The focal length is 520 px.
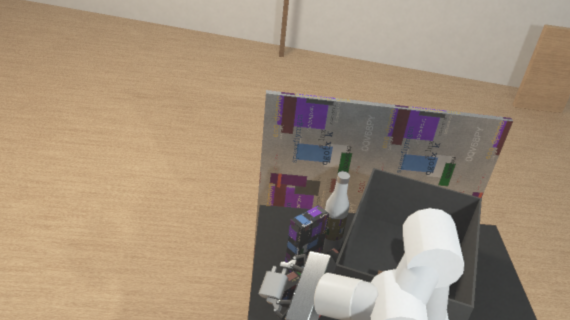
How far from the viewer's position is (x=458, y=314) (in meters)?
1.047

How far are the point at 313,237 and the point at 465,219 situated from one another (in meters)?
0.448

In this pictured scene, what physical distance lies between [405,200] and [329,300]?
2.056 ft

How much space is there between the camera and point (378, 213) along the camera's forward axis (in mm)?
1477

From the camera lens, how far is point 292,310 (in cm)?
89.3

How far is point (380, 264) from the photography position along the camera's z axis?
4.395 ft

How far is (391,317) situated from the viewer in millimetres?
783

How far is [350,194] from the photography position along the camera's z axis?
1.688m

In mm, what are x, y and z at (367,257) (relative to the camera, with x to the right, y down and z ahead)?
(219, 260, 1357)

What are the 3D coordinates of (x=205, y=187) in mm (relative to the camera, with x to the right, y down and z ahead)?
(-380, 136, 2556)

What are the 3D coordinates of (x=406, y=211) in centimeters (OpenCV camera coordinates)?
(34.3, 14.6, 144.0)

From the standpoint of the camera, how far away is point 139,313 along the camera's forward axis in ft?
6.282

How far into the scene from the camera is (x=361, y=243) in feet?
4.594

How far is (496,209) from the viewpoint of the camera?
2.624 metres
